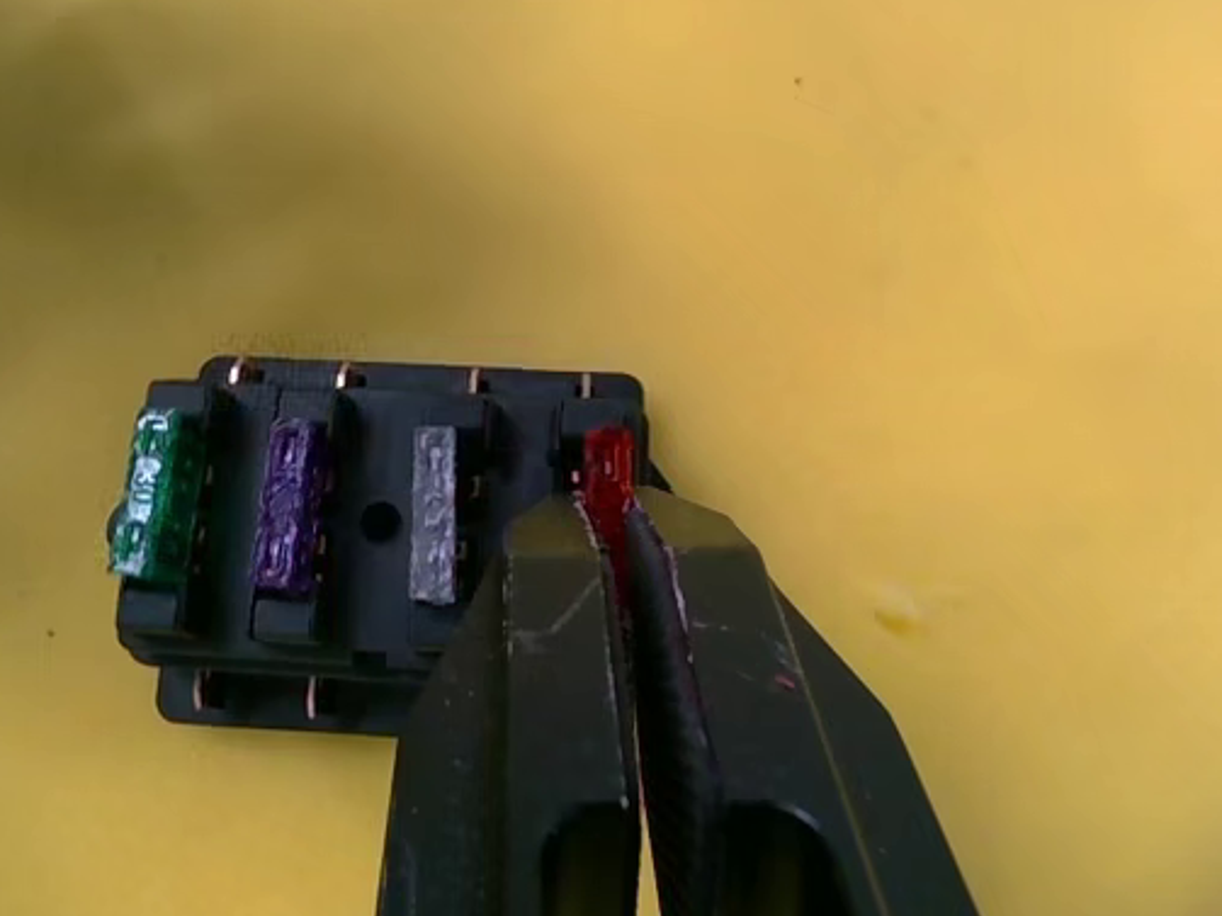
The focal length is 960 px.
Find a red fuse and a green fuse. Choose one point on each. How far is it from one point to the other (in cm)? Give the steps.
Red fuse: at (611, 448), depth ≈ 11.2 cm
Green fuse: at (151, 533), depth ≈ 11.8 cm
Difference in the image plane ≈ 5.7 cm
Depth difference = 11.8 − 11.2 = 0.6 cm
Straight-line distance = √(difference in the image plane² + depth difference²) = √(5.7² + 0.6²) = 5.7 cm
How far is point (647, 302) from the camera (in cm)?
14.7
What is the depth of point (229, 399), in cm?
13.0
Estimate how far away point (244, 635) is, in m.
0.12
